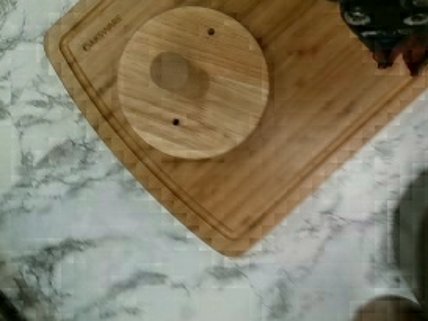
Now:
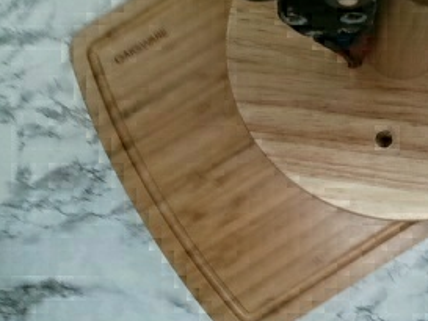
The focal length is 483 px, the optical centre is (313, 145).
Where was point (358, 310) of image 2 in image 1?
[321, 214]
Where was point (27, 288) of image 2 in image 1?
[50, 250]
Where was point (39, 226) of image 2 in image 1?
[49, 197]
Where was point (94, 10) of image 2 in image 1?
[58, 10]
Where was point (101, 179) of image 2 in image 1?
[92, 149]
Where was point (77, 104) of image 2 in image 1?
[60, 91]
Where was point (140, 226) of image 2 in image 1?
[132, 181]
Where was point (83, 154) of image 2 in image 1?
[73, 131]
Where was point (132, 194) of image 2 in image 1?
[120, 156]
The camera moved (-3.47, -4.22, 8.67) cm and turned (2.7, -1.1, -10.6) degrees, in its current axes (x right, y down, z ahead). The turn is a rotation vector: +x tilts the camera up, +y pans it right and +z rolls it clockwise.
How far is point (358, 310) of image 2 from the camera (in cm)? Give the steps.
In image 1: (321, 214)
Lens distortion: small
With the camera's turn undone = (321, 214) rotated by (-2.7, 1.1, 10.6) degrees = (315, 238)
Disparity in y = 238 − 310 = -72 px
Pixels from centre = 238 − 145 = 93 px
Depth = (focal length × move down − pixels from centre × move ahead) / disparity = (483 × (-4.22) − 93 × 8.67) / (-72) = (-2038.26 − 806.31) / (-72) = -2844.57 / (-72) = 39.5 cm
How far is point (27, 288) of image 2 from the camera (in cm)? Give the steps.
In image 1: (50, 250)
Lens distortion: small
With the camera's turn undone = (50, 250) rotated by (-2.7, 1.1, 10.6) degrees = (43, 223)
Disparity in y = 223 − 288 = -65 px
Pixels from centre = 223 − 145 = 78 px
Depth = (focal length × move down − pixels from centre × move ahead) / disparity = (483 × (-4.22) − 78 × 8.67) / (-65) = (-2038.26 − 676.26) / (-65) = -2714.52 / (-65) = 41.8 cm
